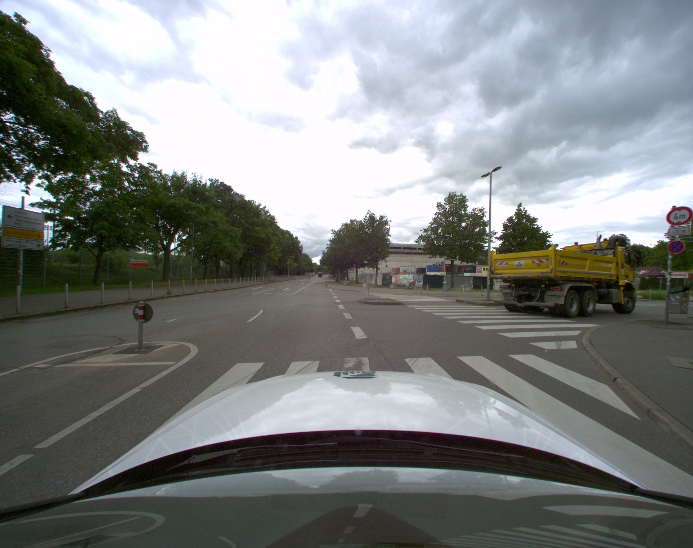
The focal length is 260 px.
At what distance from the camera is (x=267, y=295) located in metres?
19.6

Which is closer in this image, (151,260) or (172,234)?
(172,234)

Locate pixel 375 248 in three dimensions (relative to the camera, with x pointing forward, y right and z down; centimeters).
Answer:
(3657, 339, -337)

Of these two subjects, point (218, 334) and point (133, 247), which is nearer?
point (218, 334)

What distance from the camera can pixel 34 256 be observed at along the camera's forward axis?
18255mm

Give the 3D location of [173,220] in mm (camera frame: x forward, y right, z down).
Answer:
(24237, -16672, -4776)

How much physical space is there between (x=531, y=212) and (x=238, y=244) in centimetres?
3776

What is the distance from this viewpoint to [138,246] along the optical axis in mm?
20707

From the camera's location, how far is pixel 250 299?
16351 mm

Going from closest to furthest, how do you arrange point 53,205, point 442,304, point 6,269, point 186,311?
1. point 186,311
2. point 442,304
3. point 6,269
4. point 53,205

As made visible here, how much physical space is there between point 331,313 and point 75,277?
2281 cm

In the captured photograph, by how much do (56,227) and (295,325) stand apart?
21.7m

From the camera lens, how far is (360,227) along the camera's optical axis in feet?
149

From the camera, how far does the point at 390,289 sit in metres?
29.1

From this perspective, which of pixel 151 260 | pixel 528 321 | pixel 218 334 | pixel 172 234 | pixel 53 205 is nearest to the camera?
pixel 218 334

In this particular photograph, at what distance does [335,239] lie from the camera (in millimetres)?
50963

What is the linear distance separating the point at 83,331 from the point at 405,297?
1650 cm

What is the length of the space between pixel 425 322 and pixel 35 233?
2075 cm

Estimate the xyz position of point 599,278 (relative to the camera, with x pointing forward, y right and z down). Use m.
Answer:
(10.95, 10.45, 0.27)

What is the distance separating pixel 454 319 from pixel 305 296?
38.6ft

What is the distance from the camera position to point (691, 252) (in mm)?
31259

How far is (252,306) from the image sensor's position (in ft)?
41.5

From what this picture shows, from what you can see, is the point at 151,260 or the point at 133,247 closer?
the point at 133,247
